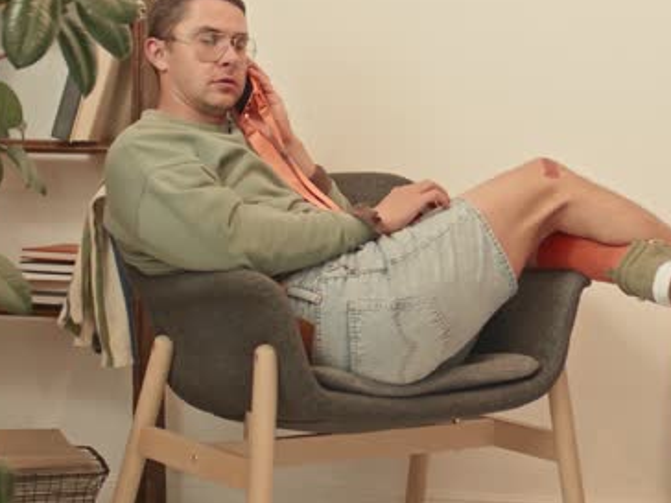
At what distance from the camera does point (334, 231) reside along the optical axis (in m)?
3.13

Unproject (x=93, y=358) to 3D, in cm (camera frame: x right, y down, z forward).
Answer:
(-58, 25, 406)

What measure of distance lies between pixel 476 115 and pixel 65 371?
116cm

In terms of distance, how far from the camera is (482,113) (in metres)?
3.80

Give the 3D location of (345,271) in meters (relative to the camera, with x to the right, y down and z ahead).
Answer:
(0.02, 0.04, 3.12)

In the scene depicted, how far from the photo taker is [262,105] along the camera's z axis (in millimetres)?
3496

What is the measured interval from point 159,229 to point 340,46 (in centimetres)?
97

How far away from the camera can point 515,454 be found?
150 inches

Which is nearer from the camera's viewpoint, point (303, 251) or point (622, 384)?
point (303, 251)

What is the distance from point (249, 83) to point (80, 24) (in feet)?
2.92

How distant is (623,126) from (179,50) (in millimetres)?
1042

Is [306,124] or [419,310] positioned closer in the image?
[419,310]

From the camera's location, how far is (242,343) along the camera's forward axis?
2979mm

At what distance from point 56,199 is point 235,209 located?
1.07 metres

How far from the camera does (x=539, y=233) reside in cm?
322

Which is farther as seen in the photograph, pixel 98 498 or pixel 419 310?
pixel 98 498

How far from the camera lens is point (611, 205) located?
3259 mm

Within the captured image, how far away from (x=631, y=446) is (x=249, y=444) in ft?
3.77

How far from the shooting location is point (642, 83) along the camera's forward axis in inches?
146

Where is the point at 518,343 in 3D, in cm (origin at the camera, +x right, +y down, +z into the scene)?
(36, 18, 326)

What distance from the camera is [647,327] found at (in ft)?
12.3
